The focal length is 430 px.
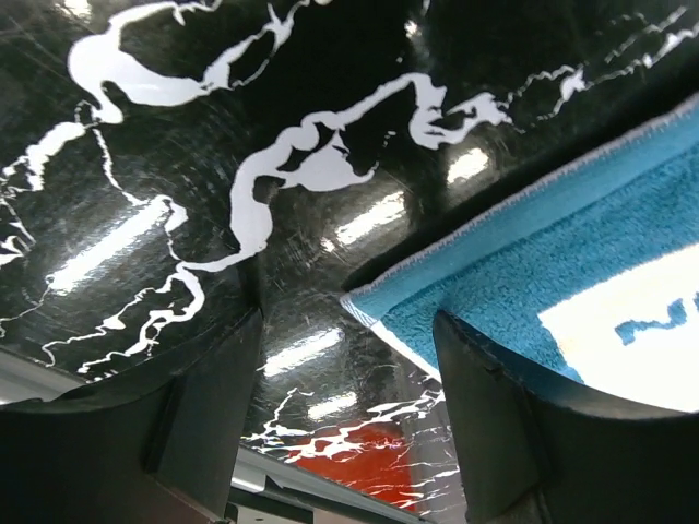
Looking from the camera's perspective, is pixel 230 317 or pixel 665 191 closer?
pixel 665 191

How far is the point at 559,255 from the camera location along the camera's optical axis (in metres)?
0.13

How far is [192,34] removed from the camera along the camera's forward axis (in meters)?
0.08

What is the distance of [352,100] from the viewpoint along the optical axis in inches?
3.78

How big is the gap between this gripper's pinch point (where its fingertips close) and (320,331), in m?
0.01

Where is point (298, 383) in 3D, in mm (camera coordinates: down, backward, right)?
(52, -186, -23)

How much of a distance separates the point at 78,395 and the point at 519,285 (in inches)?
4.84

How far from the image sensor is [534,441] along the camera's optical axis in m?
0.07

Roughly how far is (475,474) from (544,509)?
0.105 feet

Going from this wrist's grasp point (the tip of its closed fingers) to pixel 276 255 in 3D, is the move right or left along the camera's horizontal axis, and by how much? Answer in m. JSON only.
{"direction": "left", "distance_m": 0.021}

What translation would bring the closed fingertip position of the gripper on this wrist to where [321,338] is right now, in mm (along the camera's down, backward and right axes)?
(9, -14, -9)

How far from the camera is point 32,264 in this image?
127mm

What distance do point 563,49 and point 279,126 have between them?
0.211 ft

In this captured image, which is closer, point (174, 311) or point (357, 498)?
point (174, 311)

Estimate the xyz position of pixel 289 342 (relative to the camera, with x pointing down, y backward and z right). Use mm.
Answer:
(29, -164, -23)

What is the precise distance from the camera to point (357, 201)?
0.12 meters

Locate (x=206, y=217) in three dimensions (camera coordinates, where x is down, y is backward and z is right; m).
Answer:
(-0.013, -0.118, -0.040)

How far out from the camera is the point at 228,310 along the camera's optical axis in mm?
148

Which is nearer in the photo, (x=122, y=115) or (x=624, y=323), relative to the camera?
(x=122, y=115)

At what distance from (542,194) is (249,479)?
25.3 cm

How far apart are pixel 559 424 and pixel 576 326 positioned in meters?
0.11

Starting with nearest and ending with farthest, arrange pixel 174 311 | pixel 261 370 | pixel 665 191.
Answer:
1. pixel 665 191
2. pixel 174 311
3. pixel 261 370

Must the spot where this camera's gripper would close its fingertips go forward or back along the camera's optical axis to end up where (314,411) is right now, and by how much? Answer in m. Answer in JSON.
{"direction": "forward", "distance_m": 0.057}

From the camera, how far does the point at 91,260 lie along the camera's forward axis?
12.7 cm

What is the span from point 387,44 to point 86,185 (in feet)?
0.27

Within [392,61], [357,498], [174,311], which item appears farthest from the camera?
[357,498]

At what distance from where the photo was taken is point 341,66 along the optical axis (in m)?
0.09
